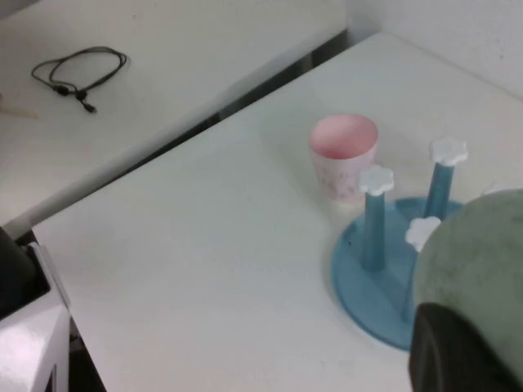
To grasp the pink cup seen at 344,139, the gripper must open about 7 centimeters.
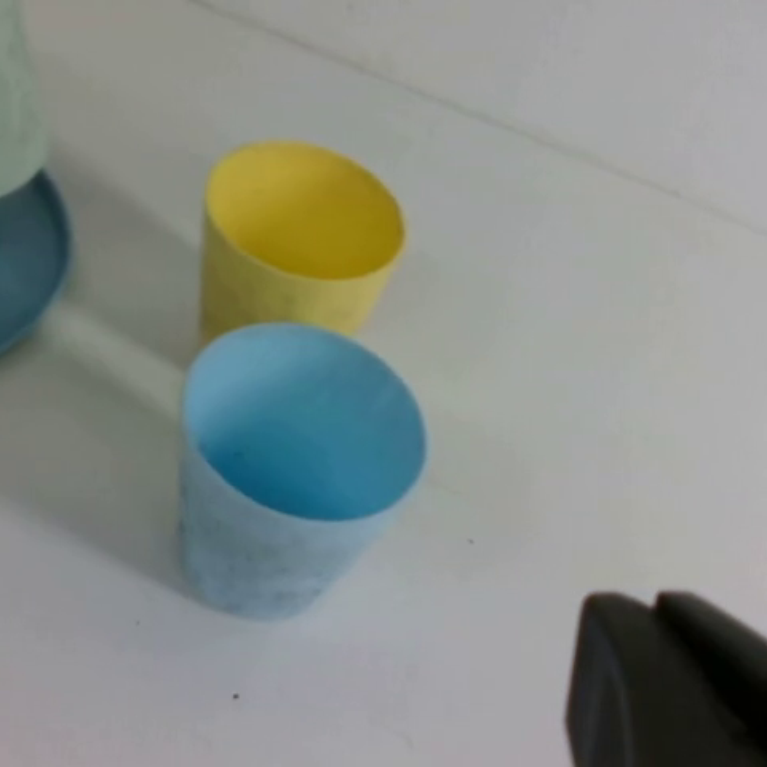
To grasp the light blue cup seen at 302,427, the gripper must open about 7 centimeters.
